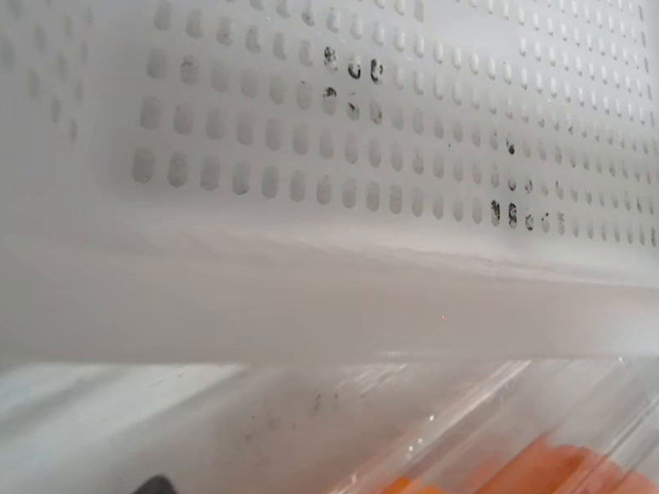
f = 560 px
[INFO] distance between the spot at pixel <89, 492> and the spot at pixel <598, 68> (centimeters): 27.3
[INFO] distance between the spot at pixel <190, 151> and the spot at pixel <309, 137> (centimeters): 4.1
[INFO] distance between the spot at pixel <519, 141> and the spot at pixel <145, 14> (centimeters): 16.0
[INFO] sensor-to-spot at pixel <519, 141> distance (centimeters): 24.7
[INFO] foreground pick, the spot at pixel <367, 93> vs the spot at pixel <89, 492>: spot at pixel <89, 492>
